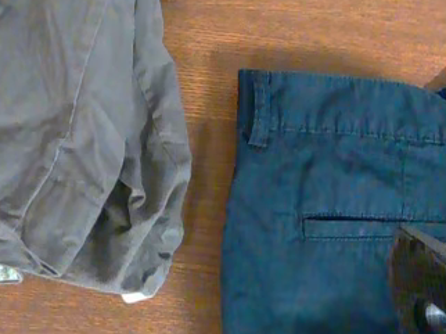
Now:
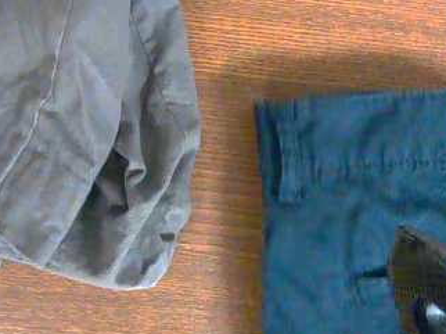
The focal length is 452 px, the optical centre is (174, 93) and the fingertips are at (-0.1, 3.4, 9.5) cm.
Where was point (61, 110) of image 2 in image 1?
[77, 147]
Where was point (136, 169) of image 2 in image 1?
[137, 196]
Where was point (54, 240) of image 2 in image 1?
[71, 252]
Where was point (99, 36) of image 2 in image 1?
[108, 89]
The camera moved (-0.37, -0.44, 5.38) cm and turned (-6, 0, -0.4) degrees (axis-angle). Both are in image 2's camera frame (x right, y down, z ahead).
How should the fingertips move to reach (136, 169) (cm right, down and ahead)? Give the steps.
In image 1: (137, 196)
Lens distortion: small
Without the rotation = (137, 196) rotated by (6, 0, 0.4) degrees = (137, 147)
Parallax in y = 147 - 169 = -22 px
Pixels from centre = 147 - 93 = 54 px
Depth = (focal length * move down - pixels from centre * move ahead) / parallax = (452 * (-0.44) - 54 * 5.38) / (-22) = (-198.88 - 290.52) / (-22) = -489.4 / (-22) = 22.2 cm
Right of the camera = (x - centre x) * depth / focal length = (136 - 174) * 22.2 / 452 = -1.9 cm
Down from the camera = (y - centre y) * depth / focal length = (169 - 93) * 22.2 / 452 = 3.7 cm
Offset = (right, down, depth) - fingertips = (-1.9, 3.7, 22.2) - (-0.1, 3.4, 9.5) = (-1.8, 0.3, 12.7) cm
Between the fingers? no
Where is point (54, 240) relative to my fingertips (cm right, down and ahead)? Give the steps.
In image 1: (71, 252)
Lens distortion: small
Without the rotation = (71, 252) rotated by (6, 0, 0.4) degrees = (73, 200)
Parallax in y = 200 - 240 = -40 px
Pixels from centre = 200 - 93 = 107 px
Depth = (focal length * move down - pixels from centre * move ahead) / parallax = (452 * (-0.44) - 107 * 5.38) / (-40) = (-198.88 - 575.66) / (-40) = -774.54 / (-40) = 19.4 cm
Right of the camera = (x - centre x) * depth / focal length = (54 - 174) * 19.4 / 452 = -5.2 cm
Down from the camera = (y - centre y) * depth / focal length = (240 - 93) * 19.4 / 452 = 6.3 cm
Offset = (right, down, depth) - fingertips = (-5.2, 6.3, 19.4) - (-0.1, 3.4, 9.5) = (-5.1, 2.9, 9.9) cm
Between the fingers? no
